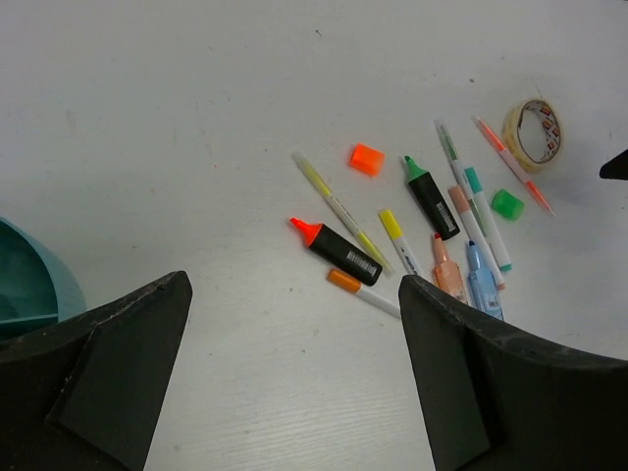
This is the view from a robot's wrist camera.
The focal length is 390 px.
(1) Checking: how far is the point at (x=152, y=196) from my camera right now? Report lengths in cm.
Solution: 33.6
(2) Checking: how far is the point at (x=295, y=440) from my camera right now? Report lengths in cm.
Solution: 32.1
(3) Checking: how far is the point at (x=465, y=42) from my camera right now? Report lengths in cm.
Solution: 50.0
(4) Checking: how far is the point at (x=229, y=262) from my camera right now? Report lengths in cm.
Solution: 34.2
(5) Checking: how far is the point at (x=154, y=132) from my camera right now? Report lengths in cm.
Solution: 35.1
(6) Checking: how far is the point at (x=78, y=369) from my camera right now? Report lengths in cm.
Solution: 8.1
